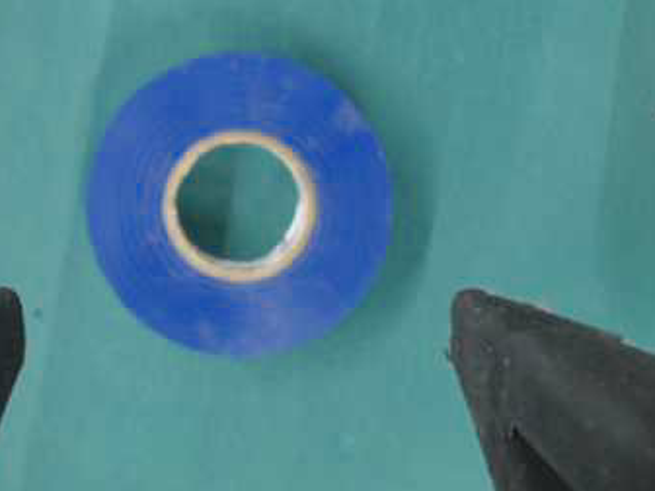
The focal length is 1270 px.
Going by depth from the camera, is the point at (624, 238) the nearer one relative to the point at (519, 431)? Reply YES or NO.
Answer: NO
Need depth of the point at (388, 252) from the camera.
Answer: I'd estimate 32.1cm.
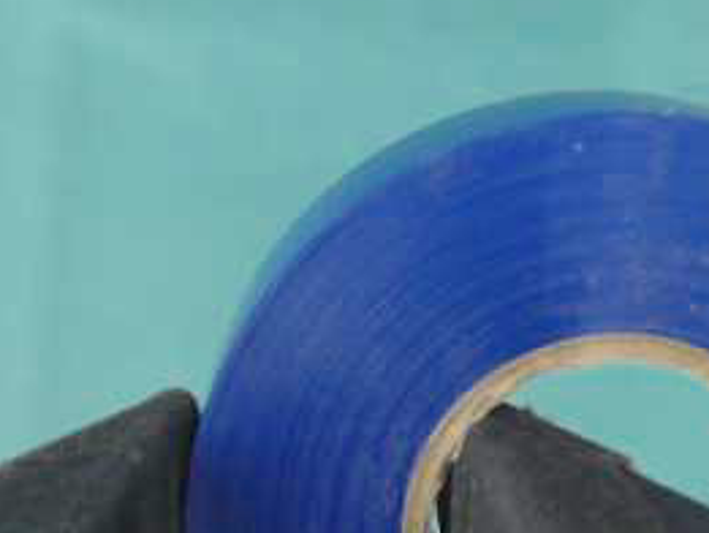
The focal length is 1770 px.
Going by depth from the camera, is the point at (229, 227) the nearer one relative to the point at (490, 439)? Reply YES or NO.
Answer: NO
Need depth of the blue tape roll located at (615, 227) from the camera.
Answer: I'd estimate 15.2cm.
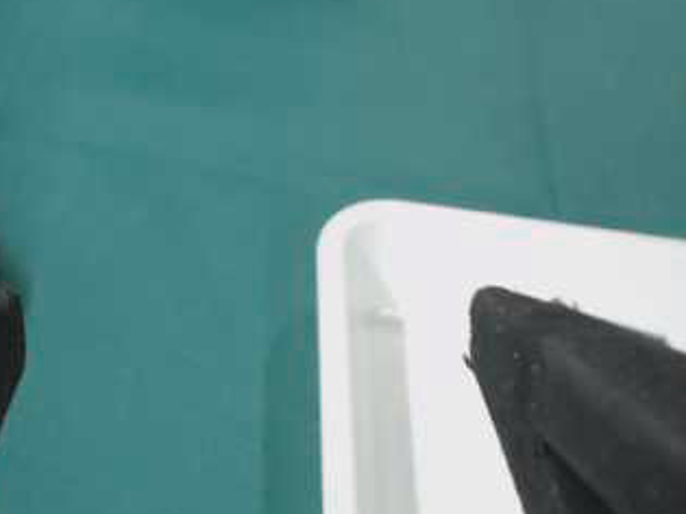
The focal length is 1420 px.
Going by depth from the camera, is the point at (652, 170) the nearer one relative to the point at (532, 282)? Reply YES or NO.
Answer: NO
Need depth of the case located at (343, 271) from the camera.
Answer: I'd estimate 48.5cm.
